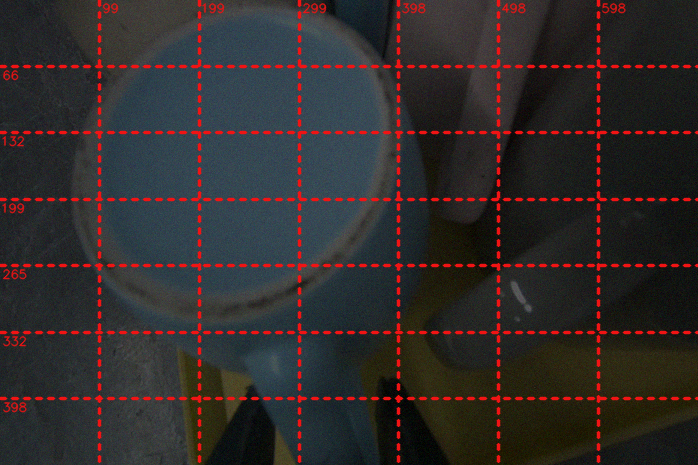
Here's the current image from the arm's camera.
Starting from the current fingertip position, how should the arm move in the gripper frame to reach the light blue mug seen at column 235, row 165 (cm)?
left by 1.4; up by 6.5; back by 0.7

